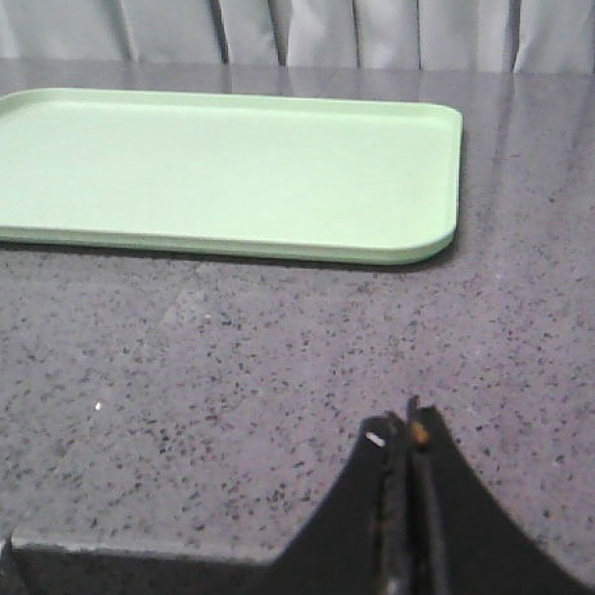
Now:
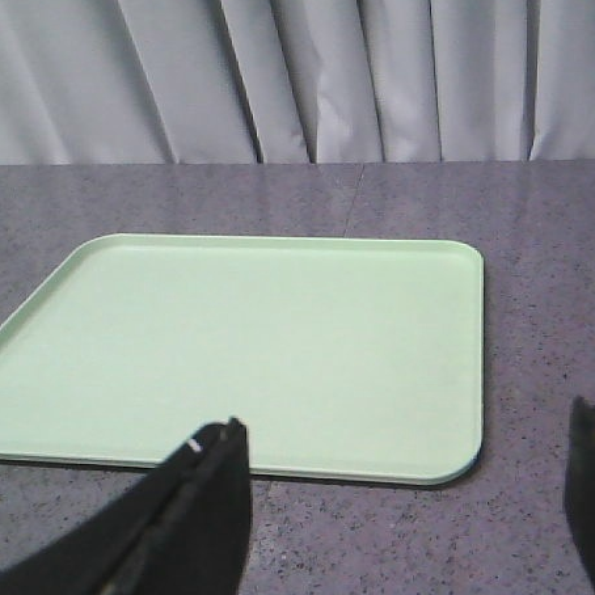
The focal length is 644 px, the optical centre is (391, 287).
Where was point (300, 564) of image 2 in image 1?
[227, 322]
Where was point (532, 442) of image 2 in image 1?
[514, 242]
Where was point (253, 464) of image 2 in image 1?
[181, 245]
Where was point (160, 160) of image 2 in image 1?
[118, 57]
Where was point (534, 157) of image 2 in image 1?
[518, 68]
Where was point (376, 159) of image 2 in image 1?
[351, 64]
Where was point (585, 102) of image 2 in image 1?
[573, 6]
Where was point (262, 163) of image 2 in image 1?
[228, 62]
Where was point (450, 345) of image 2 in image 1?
[422, 175]
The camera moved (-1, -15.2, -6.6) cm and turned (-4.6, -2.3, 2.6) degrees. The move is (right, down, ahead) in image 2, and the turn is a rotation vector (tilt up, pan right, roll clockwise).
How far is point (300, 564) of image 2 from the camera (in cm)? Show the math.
Same point in image 1: (227, 322)
Lens distortion: small
Corrected for the turn = (227, 322) rotated by (4.6, 2.3, -2.6) degrees = (255, 277)
Disparity in y = 277 - 564 = -287 px
Pixels from centre = 277 - 287 = -10 px
Depth = (focal length · move down - pixels from centre · move ahead) / disparity = (644 · (-15.2) - (-10) · (-6.6)) / (-287) = (-9788.8 - 66) / (-287) = -9854.8 / (-287) = 34.3 cm
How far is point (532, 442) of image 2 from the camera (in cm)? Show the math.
Same point in image 1: (514, 242)
Lens distortion: small
Corrected for the turn = (514, 242) rotated by (4.6, 2.3, -2.6) degrees = (539, 183)
Disparity in y = 183 - 442 = -259 px
Pixels from centre = 183 - 287 = -104 px
Depth = (focal length · move down - pixels from centre · move ahead) / disparity = (644 · (-15.2) - (-104) · (-6.6)) / (-259) = (-9788.8 - 686.4) / (-259) = -10475.2 / (-259) = 40.4 cm
